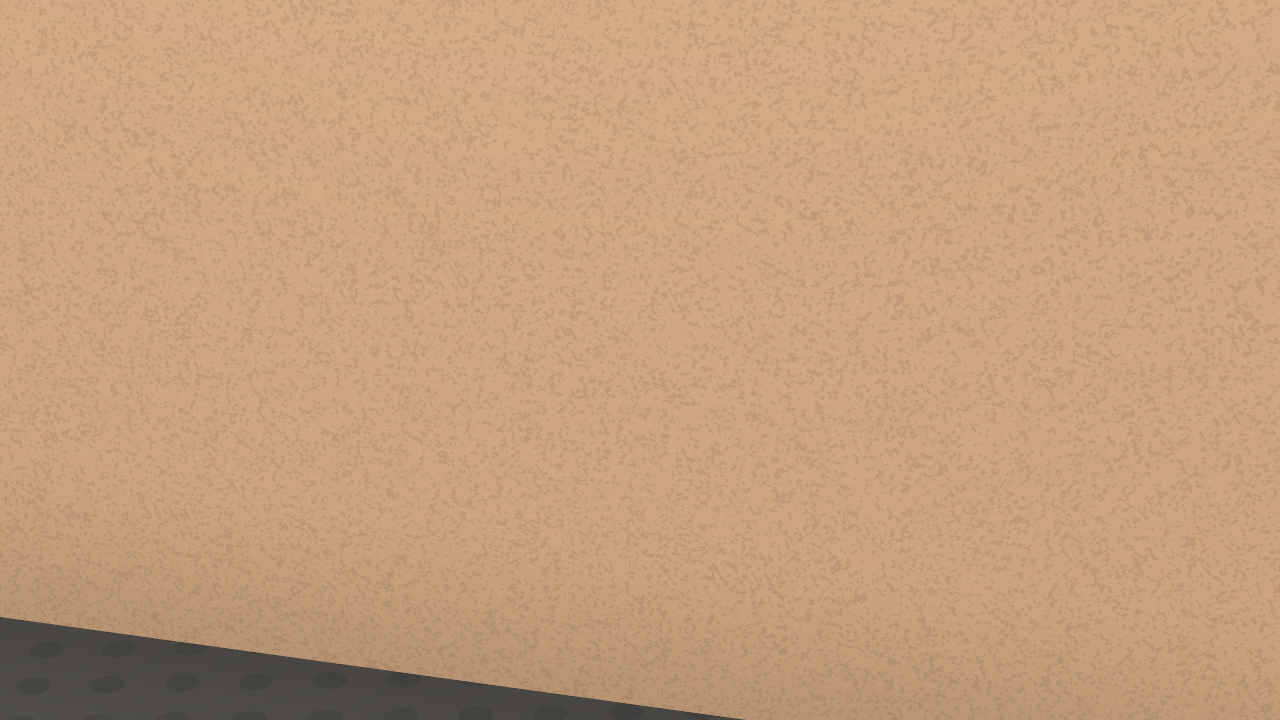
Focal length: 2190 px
**Question:** What's the distance from my viewpoint to the point at x=422, y=392? I need it in inches. Answer in a sentence.
**Answer:** The camera's distance to the point at x=422, y=392 comes out to 16.8 in.

**Question:** Looking at this photo, what's the depth of the point at x=623, y=266? I need it in inches. Answer in a sentence.
**Answer:** From the viewpoint of this photo, the point at x=623, y=266 is 16.0 in away.

**Question:** Does the point at x=700, y=454 lie beyond 32 in of the camera? (yes/no)
**Answer:** no

